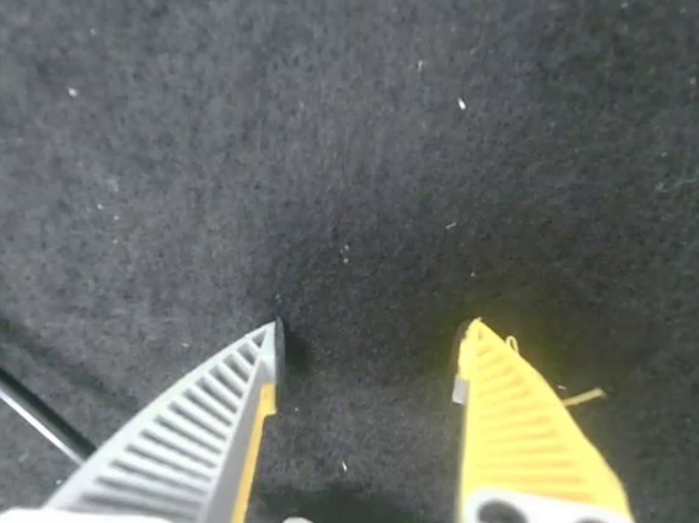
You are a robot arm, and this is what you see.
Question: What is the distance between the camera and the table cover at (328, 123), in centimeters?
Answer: 10.4 centimeters, roughly.

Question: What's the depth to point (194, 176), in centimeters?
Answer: Its depth is about 10.5 centimeters.

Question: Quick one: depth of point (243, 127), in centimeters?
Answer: Roughly 10.3 centimeters from the viewpoint.

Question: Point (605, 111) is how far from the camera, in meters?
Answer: Maybe 0.108 meters.

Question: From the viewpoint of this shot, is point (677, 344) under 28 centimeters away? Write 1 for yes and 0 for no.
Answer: 1

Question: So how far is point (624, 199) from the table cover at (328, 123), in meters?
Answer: 0.062 meters or so.

